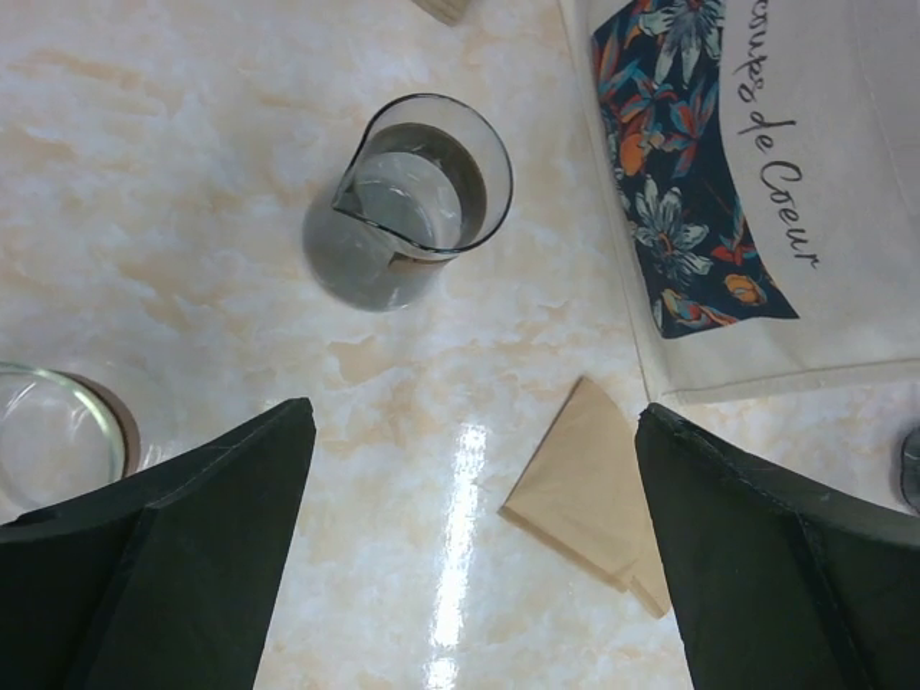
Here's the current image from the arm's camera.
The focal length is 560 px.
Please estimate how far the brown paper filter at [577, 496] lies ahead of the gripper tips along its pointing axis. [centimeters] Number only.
9.5
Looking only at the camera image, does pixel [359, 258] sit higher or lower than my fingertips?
higher
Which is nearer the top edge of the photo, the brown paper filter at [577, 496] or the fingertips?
the fingertips
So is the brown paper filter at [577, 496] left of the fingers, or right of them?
right
